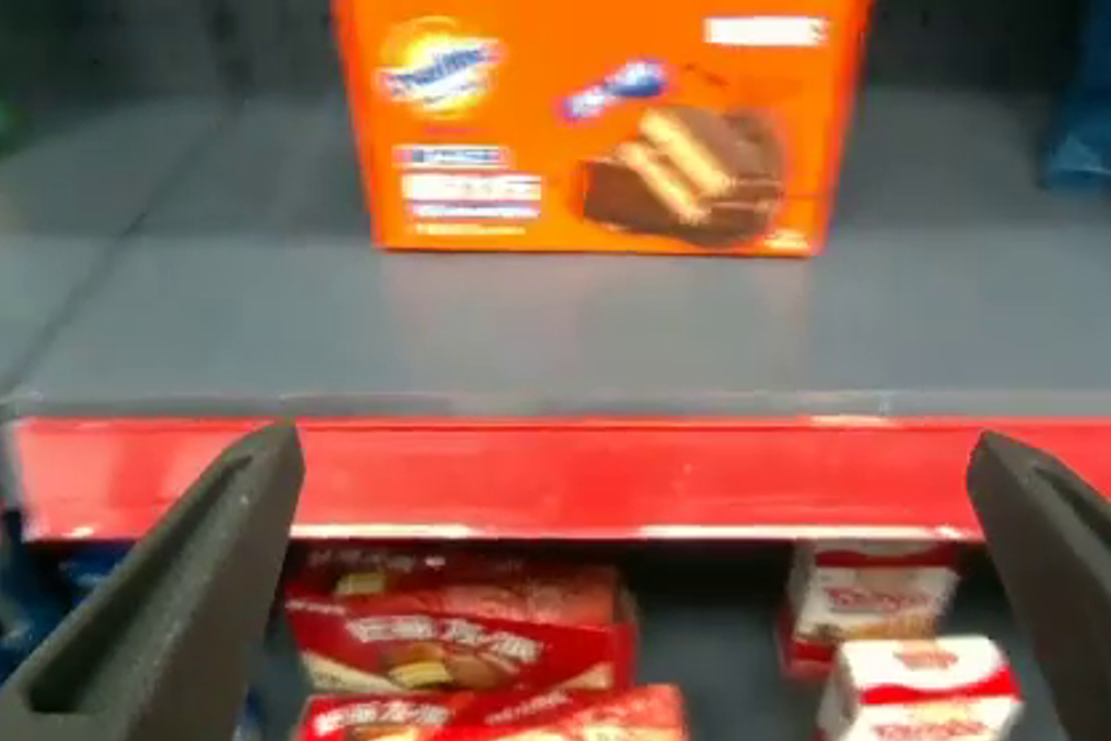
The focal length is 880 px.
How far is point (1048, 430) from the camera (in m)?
0.280
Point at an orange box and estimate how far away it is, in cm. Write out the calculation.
Pixel: (598, 121)
Opposite edges: (355, 129), (843, 129)
Apparent span = 843 - 355 = 488 px
Physical span ≈ 18.2 cm
Distance from the camera = focal length · physical span / apparent span = 880 · 18.2 / 488 = 32.8 cm
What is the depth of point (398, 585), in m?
0.559
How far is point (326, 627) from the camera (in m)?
0.558
